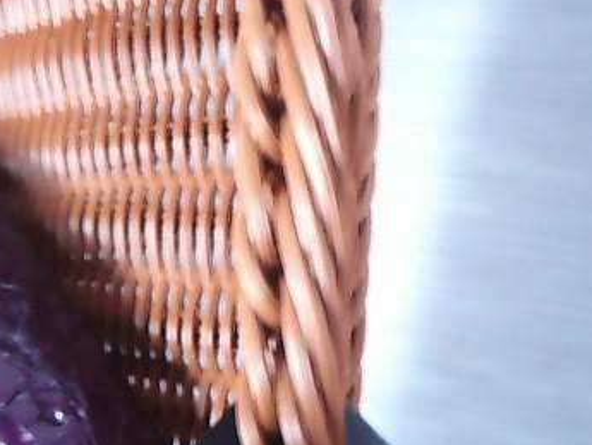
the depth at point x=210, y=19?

18.9 centimeters

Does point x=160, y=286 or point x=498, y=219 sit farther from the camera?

point x=498, y=219

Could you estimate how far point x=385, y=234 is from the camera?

44.4 centimeters

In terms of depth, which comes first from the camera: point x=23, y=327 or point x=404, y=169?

point x=23, y=327

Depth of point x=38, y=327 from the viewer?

17.0 centimeters

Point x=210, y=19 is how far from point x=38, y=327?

8.3 centimeters

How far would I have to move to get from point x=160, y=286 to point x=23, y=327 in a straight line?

3.3 centimeters

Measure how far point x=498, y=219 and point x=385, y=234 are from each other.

6.5 centimeters

